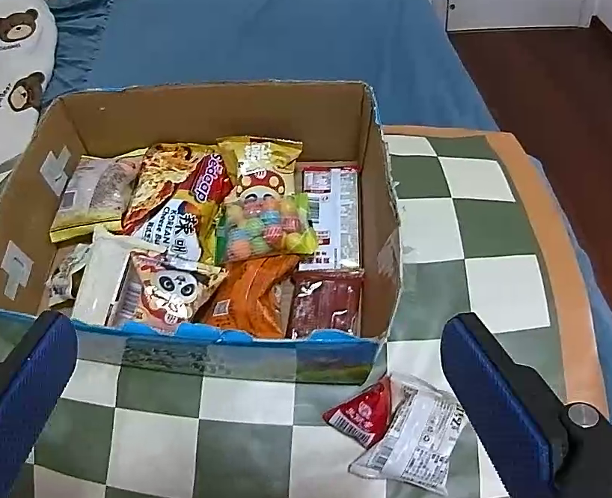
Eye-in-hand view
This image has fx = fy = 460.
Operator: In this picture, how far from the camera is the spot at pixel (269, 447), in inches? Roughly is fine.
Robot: 14 in from the camera.
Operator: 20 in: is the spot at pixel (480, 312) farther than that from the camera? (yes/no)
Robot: no
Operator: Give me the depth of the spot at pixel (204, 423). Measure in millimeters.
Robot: Depth: 354 mm.
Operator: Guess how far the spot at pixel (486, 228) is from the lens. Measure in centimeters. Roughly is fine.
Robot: 43 cm or so.
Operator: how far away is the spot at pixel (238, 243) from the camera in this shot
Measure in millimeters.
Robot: I'd say 390 mm.
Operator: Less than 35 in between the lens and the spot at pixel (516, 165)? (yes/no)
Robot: yes
